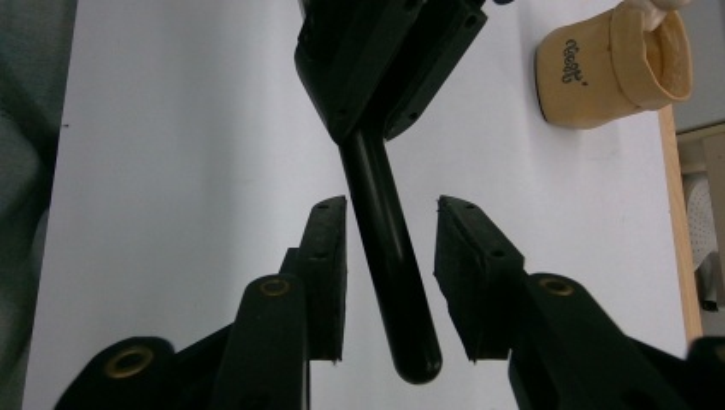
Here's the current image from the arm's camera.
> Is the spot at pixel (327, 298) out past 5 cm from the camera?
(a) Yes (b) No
(a)
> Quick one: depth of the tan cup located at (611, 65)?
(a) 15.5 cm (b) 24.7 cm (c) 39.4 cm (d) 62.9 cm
(b)
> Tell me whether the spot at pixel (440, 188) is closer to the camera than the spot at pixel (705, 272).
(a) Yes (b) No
(a)
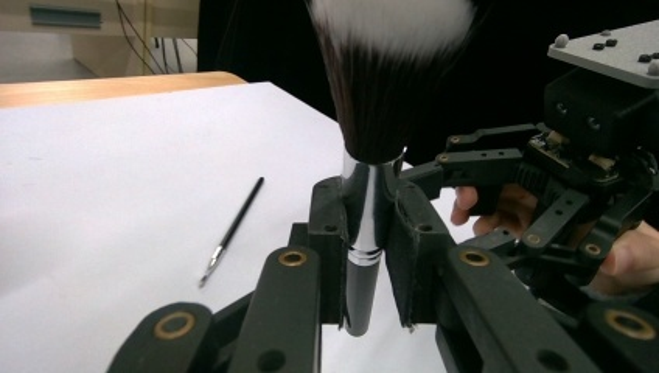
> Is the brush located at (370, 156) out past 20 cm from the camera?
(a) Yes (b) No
(b)
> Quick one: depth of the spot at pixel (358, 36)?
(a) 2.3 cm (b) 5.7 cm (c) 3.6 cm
(b)
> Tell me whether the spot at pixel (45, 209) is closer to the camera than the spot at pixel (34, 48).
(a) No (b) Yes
(b)
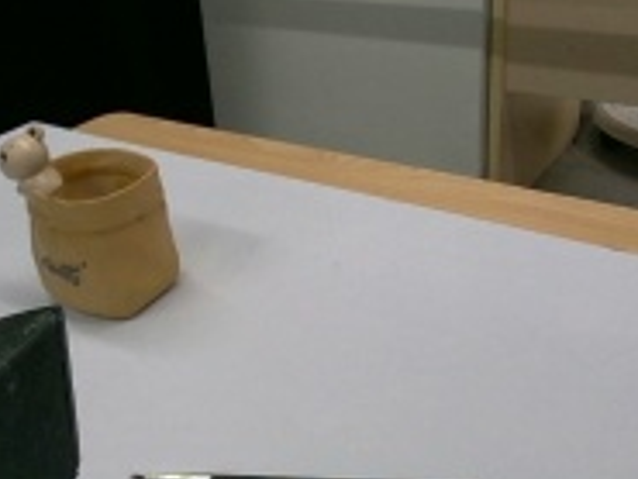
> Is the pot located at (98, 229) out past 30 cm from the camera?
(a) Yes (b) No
(a)
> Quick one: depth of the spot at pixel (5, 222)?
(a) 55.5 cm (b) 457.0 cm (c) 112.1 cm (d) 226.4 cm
(a)
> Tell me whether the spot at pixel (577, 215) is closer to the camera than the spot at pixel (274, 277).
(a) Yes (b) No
(b)
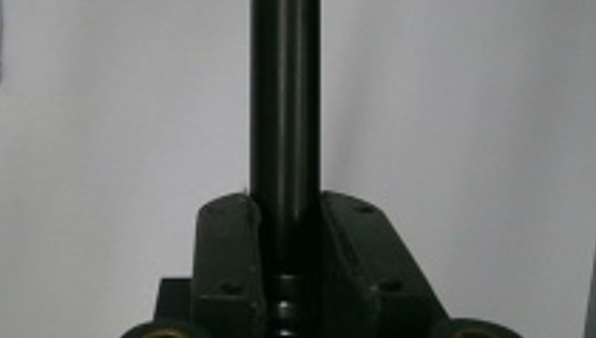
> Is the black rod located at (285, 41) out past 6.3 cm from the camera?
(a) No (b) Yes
(b)
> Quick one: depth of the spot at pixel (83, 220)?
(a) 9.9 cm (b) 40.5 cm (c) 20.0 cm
(c)
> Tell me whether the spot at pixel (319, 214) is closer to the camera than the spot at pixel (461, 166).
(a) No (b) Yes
(b)
